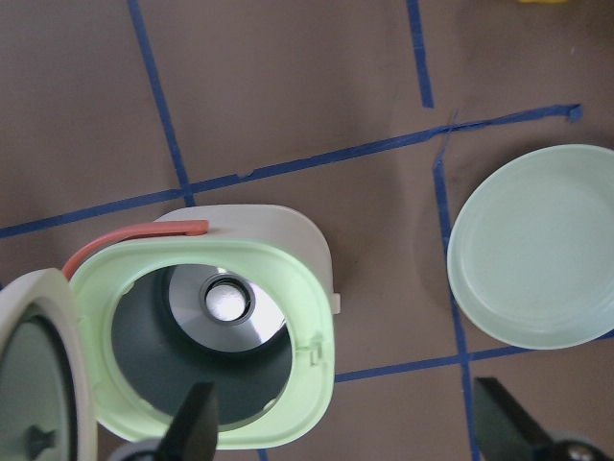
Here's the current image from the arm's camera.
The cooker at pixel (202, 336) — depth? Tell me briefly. Measured from the camera, the cooker at pixel (202, 336) is 420 millimeters away.
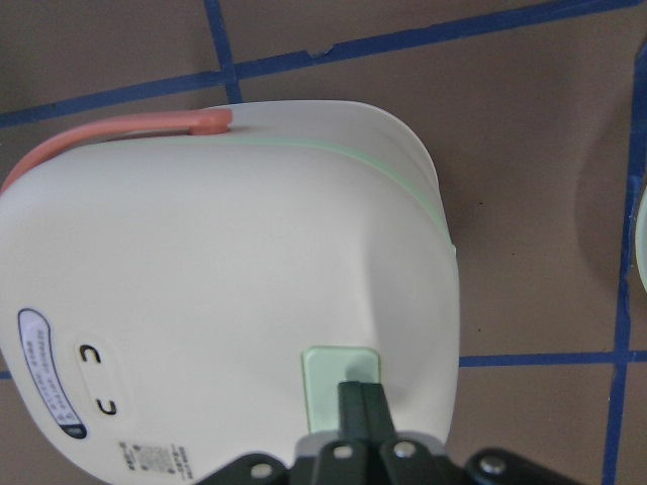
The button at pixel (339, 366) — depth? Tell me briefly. Measured from the camera, the button at pixel (339, 366) is 153 millimeters away.
